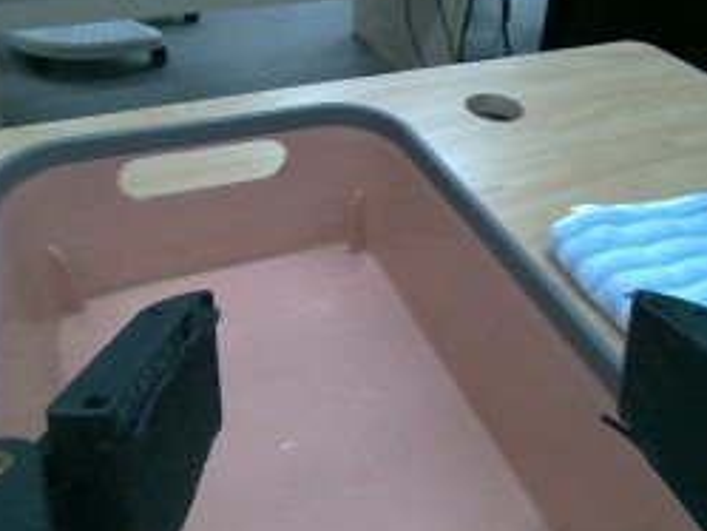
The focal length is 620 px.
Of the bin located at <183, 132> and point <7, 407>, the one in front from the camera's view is point <7, 407>.
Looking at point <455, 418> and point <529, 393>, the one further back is point <455, 418>.
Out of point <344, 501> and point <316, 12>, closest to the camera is point <344, 501>.
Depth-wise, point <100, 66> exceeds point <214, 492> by 156.6 cm.
